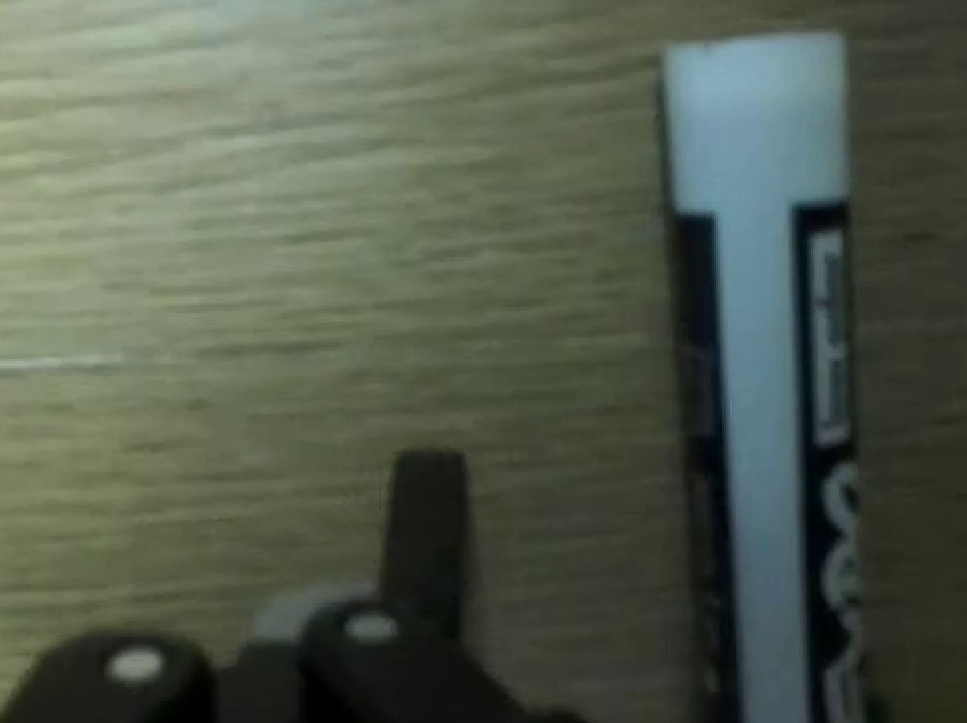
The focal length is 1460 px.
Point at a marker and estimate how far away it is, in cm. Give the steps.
Position in the image: (768, 421)
Edges: (689, 448), (858, 438)
Size in the image = sqrt((858 - 689)^2 + (448 - 438)^2) = 169 px
Actual size ≈ 1.9 cm
Depth = focal length * actual size / size in the image = 1460 * 1.9 / 169 = 16.4 cm
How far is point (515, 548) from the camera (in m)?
0.181
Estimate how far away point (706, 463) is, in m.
0.170
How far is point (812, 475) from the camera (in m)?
0.165
